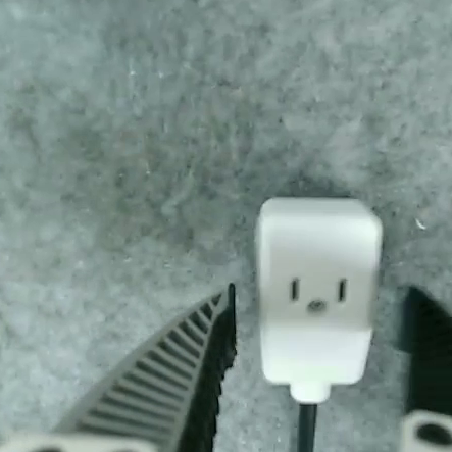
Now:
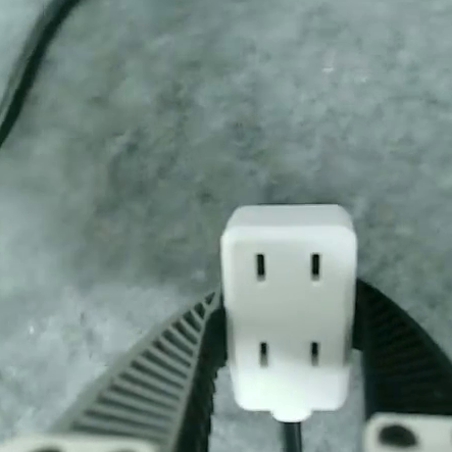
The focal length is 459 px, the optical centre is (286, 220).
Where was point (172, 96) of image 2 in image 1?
[16, 118]
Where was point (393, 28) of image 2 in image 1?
[176, 28]
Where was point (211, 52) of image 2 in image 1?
[37, 76]
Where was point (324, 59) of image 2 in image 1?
[129, 65]
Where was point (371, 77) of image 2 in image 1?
[171, 73]
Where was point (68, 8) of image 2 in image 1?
out of view
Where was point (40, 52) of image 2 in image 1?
out of view
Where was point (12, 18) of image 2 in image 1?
out of view
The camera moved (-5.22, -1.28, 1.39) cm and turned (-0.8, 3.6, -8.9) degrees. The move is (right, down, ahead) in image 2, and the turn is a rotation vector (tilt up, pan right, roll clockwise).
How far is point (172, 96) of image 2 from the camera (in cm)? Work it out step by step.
Same point in image 1: (16, 118)
Lens distortion: small
With the camera's turn undone = (16, 118) rotated by (0.8, -3.6, 8.9) degrees = (-5, 62)
Disparity in x = -5 - 172 = -177 px
Pixels from centre = -5 - 286 = -291 px
Depth = (focal length · move right - pixels from centre · move ahead) / disparity = (459 · (-5.22) - (-291) · 1.39) / (-177) = (-2395.98 - (-404.49)) / (-177) = -1991.49 / (-177) = 11.3 cm
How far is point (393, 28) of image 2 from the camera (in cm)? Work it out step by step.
Same point in image 1: (176, 28)
Lens distortion: small
With the camera's turn undone = (176, 28) rotated by (0.8, -3.6, 8.9) degrees = (177, 0)
Disparity in x = 177 - 393 = -216 px
Pixels from centre = 177 - 286 = -109 px
Depth = (focal length · move right - pixels from centre · move ahead) / disparity = (459 · (-5.22) - (-109) · 1.39) / (-216) = (-2395.98 - (-151.51)) / (-216) = -2244.47 / (-216) = 10.4 cm
